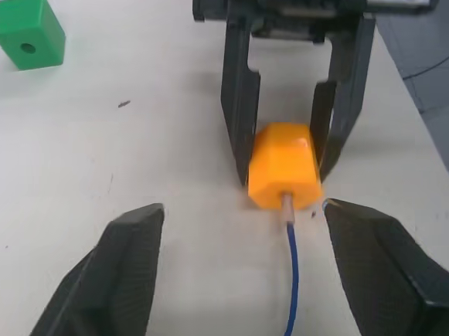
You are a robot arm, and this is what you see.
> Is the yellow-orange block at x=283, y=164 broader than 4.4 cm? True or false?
false
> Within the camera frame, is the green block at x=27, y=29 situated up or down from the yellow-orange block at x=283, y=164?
up
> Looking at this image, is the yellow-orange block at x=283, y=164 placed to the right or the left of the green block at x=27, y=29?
right
